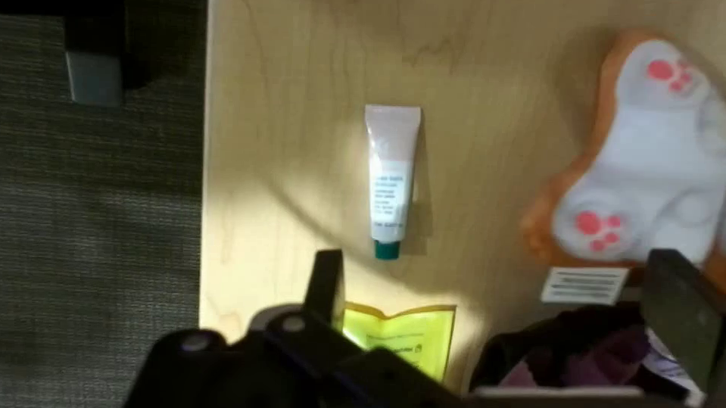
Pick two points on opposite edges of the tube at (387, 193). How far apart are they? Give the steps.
Real size ≈ 7.1 cm
Opposite edges: (384, 260), (393, 106)
Apparent size = √((393 - 384)² + (260 - 106)²) = 154 px
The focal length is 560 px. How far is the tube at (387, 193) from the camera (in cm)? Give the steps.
Distance = focal length × real size / apparent size = 560 × 7.1 / 154 = 25.8 cm
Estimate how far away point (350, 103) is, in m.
0.242
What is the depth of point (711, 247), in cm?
21.9
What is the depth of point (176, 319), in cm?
111.5
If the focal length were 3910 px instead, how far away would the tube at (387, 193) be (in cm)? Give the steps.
Distance = focal length × real size / apparent size = 3910 × 7.1 / 154 = 180.3 cm
